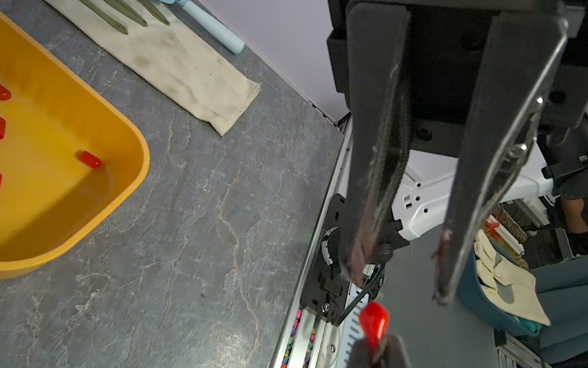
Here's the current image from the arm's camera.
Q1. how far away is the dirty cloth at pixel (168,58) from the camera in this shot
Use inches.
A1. ~21 in.

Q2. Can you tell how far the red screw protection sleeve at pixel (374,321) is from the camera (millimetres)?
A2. ~96 mm.

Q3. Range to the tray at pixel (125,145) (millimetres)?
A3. ~409 mm.

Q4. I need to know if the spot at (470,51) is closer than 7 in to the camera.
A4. Yes.

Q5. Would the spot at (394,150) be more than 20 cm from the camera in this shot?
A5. No.

